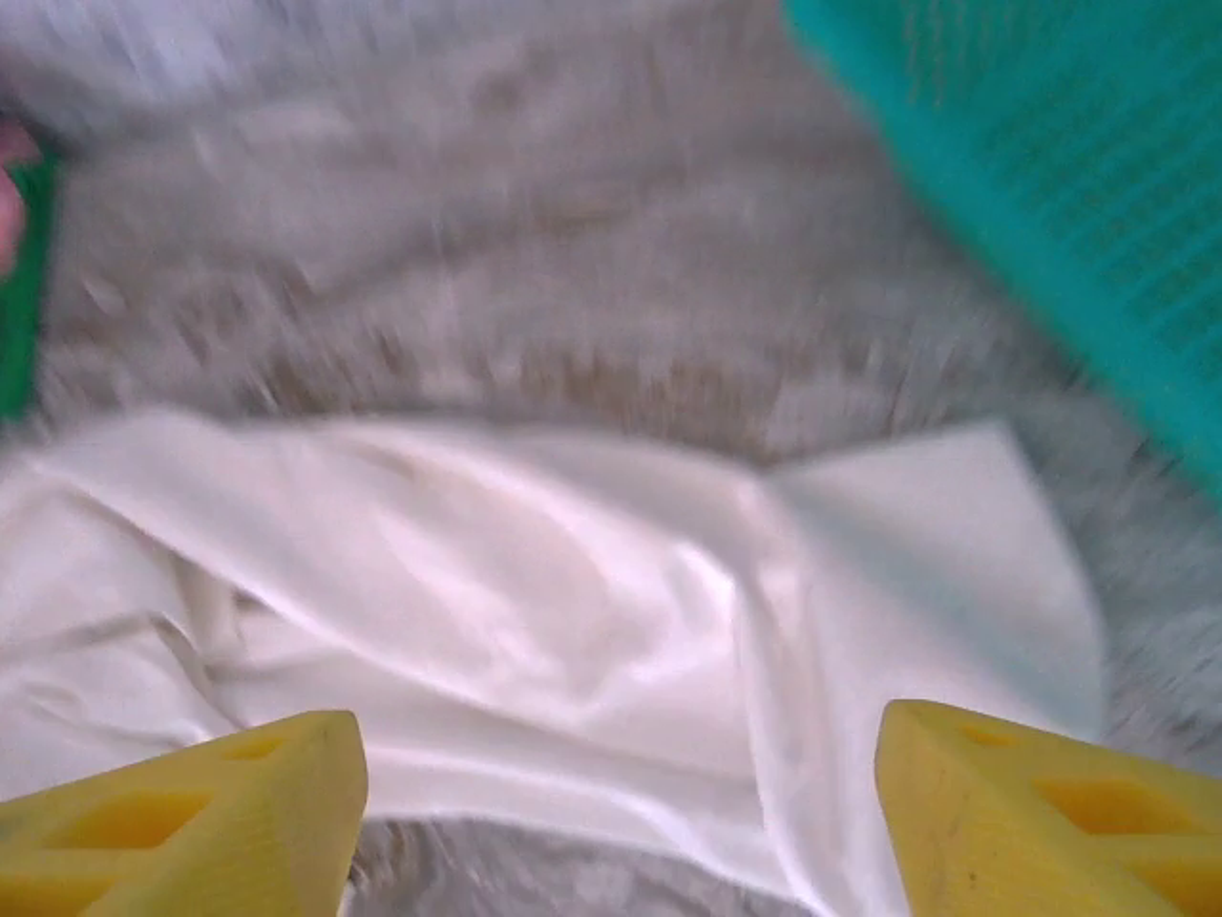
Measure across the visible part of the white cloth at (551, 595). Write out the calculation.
Physical size ≈ 16.6 cm
Edges: (548, 827), (554, 431)
Apparent size = √((554 − 548)² + (827 − 431)²) = 396 px
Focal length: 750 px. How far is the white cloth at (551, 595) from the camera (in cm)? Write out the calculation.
Distance = focal length × physical size / apparent size = 750 × 16.6 / 396 = 31.4 cm
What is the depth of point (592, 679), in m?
0.296
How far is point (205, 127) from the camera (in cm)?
46.9
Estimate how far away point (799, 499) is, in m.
0.301
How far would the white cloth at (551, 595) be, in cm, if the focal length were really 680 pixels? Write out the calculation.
Distance = focal length × physical size / apparent size = 680 × 16.6 / 396 = 28.5 cm
